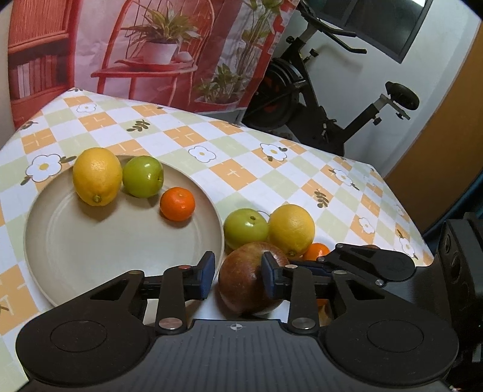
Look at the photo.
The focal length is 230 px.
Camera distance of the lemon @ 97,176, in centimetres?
about 17.9 centimetres
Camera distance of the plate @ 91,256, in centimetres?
about 17.0 centimetres
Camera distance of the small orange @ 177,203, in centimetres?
about 22.1 centimetres
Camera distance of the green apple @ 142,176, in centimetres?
about 21.5 centimetres
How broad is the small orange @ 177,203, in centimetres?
about 3.8 centimetres
